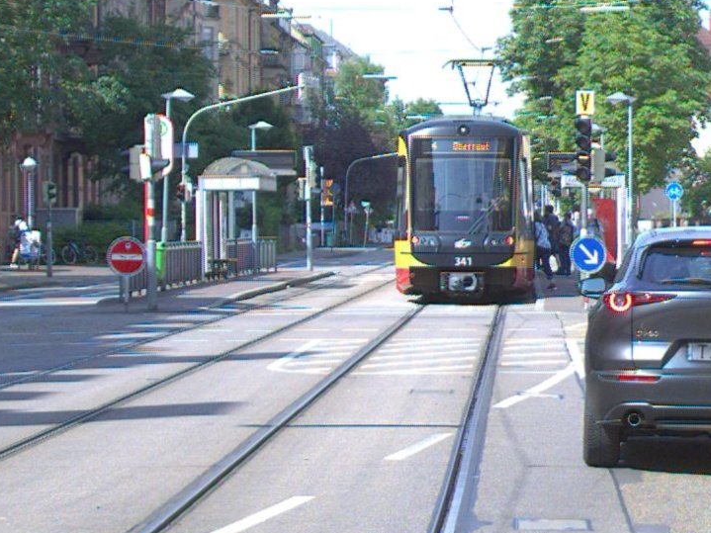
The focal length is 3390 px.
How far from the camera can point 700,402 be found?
66.8 feet

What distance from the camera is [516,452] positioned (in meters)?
22.7

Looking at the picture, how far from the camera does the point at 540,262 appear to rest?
62.4 meters

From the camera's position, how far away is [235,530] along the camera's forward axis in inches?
673

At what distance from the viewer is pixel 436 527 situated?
17.1 m

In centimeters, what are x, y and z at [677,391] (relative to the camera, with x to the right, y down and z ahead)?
(194, 74, 2032)

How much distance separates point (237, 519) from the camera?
17.6 meters

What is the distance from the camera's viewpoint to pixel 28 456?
22.6 m

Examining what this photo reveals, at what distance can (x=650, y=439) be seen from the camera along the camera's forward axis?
69.0ft

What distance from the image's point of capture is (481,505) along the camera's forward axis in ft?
61.8

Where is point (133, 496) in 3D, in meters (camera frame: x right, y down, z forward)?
(-1.24, 1.28, 19.08)
